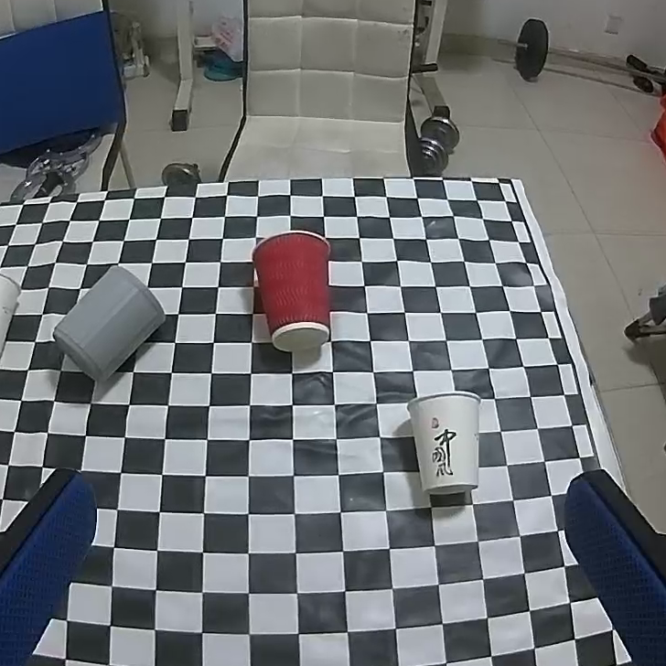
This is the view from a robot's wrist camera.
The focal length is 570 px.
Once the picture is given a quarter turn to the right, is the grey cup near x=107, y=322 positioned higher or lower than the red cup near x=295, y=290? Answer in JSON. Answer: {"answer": "higher"}
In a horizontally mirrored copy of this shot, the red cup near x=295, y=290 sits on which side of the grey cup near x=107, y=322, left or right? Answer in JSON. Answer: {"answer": "left"}
